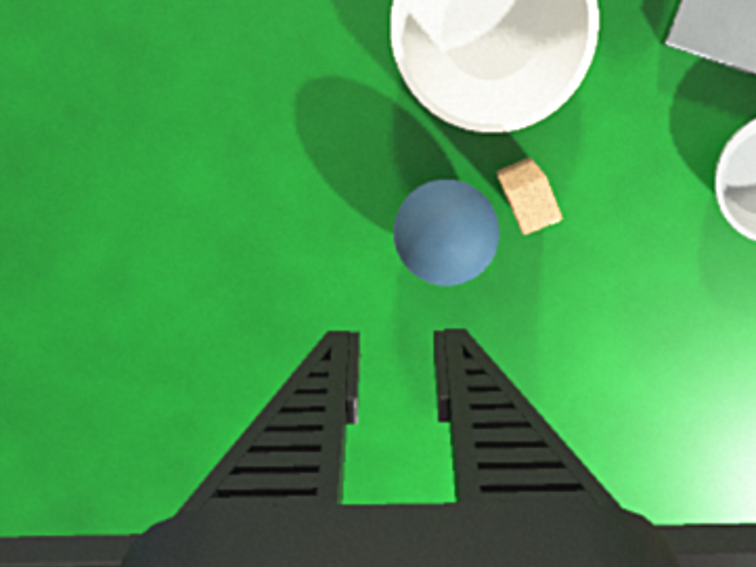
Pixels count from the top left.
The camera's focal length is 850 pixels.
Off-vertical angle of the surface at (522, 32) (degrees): 90
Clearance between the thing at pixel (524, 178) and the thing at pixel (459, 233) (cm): 1
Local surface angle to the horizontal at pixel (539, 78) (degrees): 43
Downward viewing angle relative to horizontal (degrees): 75
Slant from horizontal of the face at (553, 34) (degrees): 38
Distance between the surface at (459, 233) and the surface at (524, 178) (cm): 4
